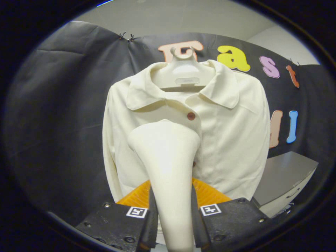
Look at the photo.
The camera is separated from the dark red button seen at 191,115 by 19.8 cm.
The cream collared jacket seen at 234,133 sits 19.1 cm from the camera.
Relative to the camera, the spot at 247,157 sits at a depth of 18.6 cm.
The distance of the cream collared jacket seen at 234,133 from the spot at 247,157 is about 6.8 cm.
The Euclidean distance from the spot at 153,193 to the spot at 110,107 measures 22.7 cm.
